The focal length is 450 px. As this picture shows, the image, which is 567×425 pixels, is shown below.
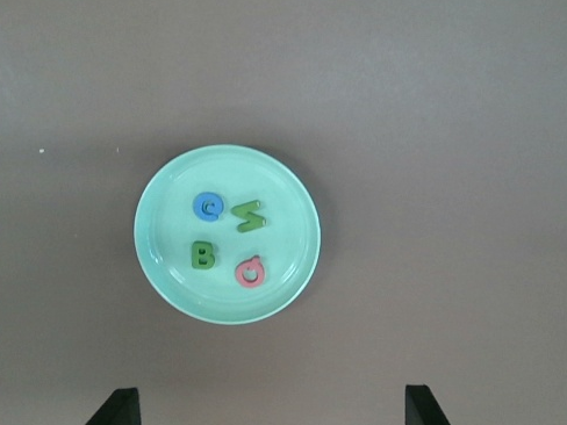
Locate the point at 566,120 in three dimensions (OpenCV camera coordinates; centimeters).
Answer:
(30.0, -9.8, 46.5)

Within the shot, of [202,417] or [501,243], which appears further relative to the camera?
[202,417]

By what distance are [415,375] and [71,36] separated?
53.5 centimetres

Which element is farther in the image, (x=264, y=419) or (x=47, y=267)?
(x=264, y=419)

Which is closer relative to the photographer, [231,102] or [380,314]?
[231,102]

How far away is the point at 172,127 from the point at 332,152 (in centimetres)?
17.1

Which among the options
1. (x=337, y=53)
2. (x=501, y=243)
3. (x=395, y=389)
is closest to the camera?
(x=337, y=53)

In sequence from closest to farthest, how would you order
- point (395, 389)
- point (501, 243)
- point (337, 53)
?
point (337, 53), point (501, 243), point (395, 389)

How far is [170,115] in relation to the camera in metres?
0.480

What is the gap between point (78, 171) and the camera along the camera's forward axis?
0.495 meters

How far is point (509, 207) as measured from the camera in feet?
1.595

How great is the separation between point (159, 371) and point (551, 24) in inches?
22.69

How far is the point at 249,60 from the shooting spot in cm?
46.5

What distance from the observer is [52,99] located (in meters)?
0.480

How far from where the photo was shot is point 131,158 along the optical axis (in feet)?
1.610

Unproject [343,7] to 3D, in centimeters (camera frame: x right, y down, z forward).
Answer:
(6.0, -20.4, 45.1)

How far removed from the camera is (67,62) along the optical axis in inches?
18.57

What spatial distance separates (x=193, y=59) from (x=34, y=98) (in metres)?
0.172

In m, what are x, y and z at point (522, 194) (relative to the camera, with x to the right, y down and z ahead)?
(0.263, -0.020, 0.483)

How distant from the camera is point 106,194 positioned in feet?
1.640

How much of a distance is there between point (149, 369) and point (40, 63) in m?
0.361

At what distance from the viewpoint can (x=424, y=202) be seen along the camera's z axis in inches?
19.25

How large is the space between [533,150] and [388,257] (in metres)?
0.193
